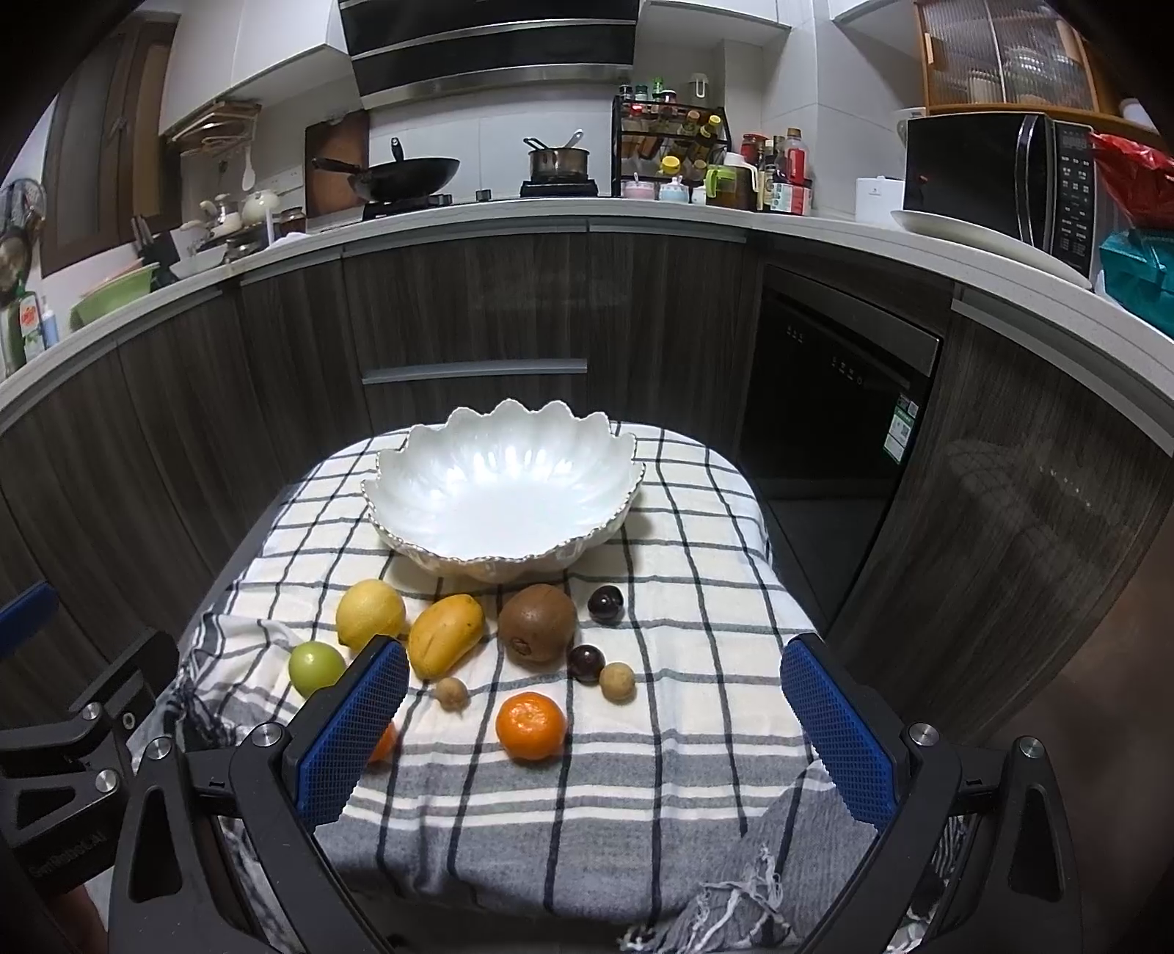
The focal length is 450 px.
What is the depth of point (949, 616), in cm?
38.9
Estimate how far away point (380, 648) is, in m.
0.099
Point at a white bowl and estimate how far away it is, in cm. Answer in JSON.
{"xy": [511, 492], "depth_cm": 51.2}
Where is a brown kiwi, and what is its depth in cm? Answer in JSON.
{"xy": [536, 624], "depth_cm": 31.3}
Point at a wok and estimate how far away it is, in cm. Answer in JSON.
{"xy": [405, 177], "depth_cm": 88.9}
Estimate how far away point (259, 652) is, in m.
0.309
